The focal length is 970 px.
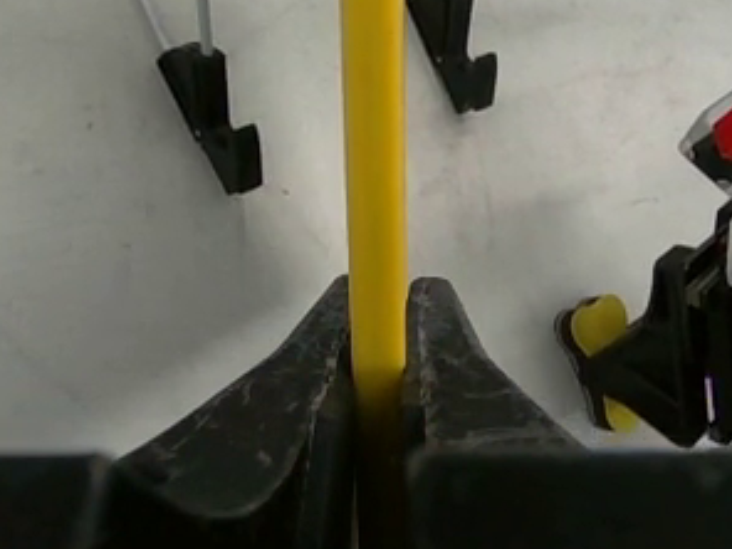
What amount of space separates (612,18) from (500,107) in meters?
0.12

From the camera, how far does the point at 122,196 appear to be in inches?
17.07

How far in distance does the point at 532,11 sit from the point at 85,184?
286mm

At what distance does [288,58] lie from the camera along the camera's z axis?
1.581ft

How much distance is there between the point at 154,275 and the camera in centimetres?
43.6

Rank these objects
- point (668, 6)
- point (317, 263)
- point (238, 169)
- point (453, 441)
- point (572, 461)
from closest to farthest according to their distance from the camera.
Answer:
point (572, 461)
point (453, 441)
point (238, 169)
point (317, 263)
point (668, 6)

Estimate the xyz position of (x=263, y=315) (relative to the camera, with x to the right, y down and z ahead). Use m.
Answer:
(-0.047, 0.018, 0.458)

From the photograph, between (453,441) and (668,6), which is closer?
(453,441)

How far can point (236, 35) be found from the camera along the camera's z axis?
470 millimetres

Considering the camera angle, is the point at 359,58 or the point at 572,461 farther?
the point at 359,58

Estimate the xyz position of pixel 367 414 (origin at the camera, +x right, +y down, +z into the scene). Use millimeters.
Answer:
(0, 15, 111)

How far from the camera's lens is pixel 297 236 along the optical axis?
1.548 feet

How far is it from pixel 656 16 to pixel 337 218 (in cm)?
28.2

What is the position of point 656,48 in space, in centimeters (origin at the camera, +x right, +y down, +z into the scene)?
(18.9, -14.7, 61.2)

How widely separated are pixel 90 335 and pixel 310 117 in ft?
0.49

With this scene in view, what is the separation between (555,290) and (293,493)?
0.48 metres

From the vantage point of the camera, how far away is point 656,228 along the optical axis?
1.927 ft

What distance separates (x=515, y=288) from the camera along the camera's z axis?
530mm

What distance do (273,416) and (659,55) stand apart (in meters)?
0.58

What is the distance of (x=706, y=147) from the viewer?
40.2cm

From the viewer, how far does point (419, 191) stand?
0.51m

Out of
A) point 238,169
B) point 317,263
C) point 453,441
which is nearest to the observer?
point 453,441

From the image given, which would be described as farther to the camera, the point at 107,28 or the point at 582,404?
the point at 582,404
